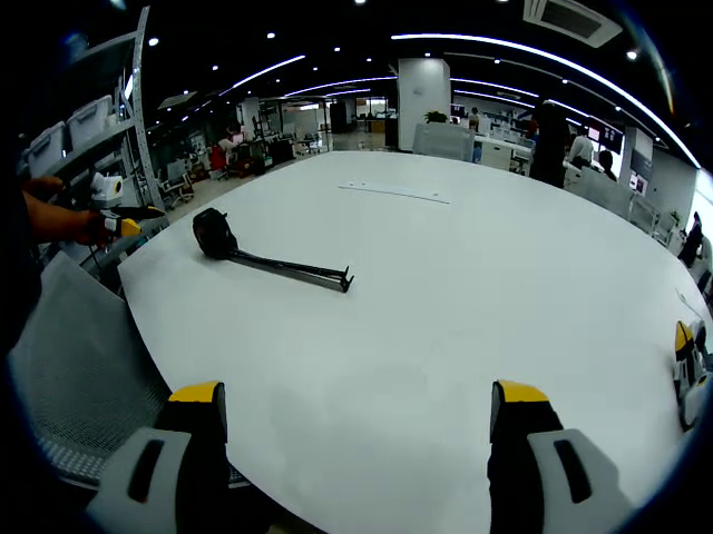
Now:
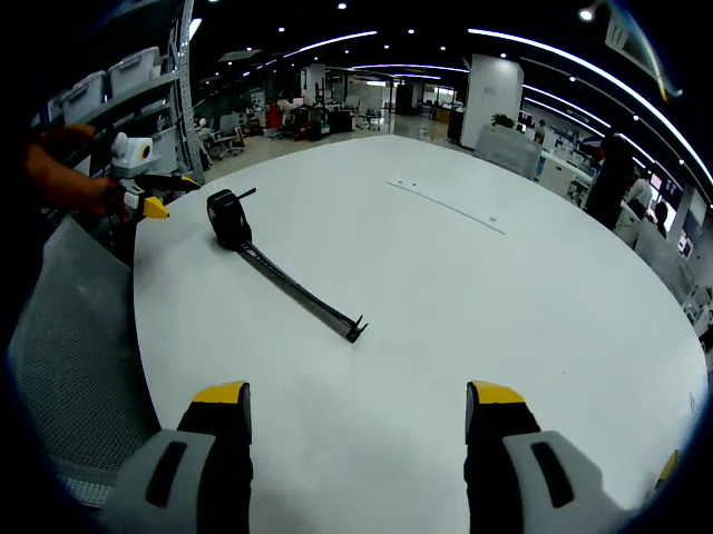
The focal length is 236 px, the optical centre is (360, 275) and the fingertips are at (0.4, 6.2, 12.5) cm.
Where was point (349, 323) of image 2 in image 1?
[338, 275]
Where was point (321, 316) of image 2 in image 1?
[314, 281]
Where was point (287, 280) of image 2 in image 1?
[278, 264]
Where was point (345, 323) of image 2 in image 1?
[336, 277]
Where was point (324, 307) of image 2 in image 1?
[315, 272]
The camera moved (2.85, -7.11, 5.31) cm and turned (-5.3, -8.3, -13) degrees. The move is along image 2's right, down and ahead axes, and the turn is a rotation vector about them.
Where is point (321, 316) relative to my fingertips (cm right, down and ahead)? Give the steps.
In image 1: (314, 281)
Lens distortion: small
With the camera's turn undone = (314, 281) rotated by (5.3, 8.3, 13) degrees = (351, 253)
Shift in y = 253 - 316 = -63 px
Pixels from centre = 253 - 275 = -22 px
Depth = (focal length * move down - pixels from centre * move ahead) / shift = (236 * (-7.11) - (-22) * 5.31) / (-63) = (-1677.96 - (-116.82)) / (-63) = -1561.14 / (-63) = 24.8 cm
Right of the camera = (x - centre x) * depth / focal length = (321 - 360) * 24.8 / 236 = -4.1 cm
Down from the camera = (y - centre y) * depth / focal length = (316 - 275) * 24.8 / 236 = 4.3 cm
From the fingertips = (right, down, depth) - fingertips = (-4.1, 4.3, 24.8) - (0.4, 6.2, 12.5) = (-4.5, -1.9, 12.3) cm
Would closing now pinch that exact spot? no
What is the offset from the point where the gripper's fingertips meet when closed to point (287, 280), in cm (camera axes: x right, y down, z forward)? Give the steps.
In image 1: (278, 264)
Lens distortion: small
With the camera's turn undone = (278, 264) rotated by (5.3, 8.3, 13) degrees = (321, 229)
Shift in y = 229 - 280 = -51 px
Pixels from centre = 229 - 275 = -46 px
Depth = (focal length * move down - pixels from centre * move ahead) / shift = (236 * (-7.11) - (-46) * 5.31) / (-51) = (-1677.96 - (-244.26)) / (-51) = -1433.7 / (-51) = 28.1 cm
Right of the camera ~ -8.9 cm
Down from the camera ~ 0.7 cm
From the fingertips = (right, down, depth) - fingertips = (-8.9, 0.7, 28.1) - (0.4, 6.2, 12.5) = (-9.3, -5.5, 15.6) cm
Would closing now pinch that exact spot? no
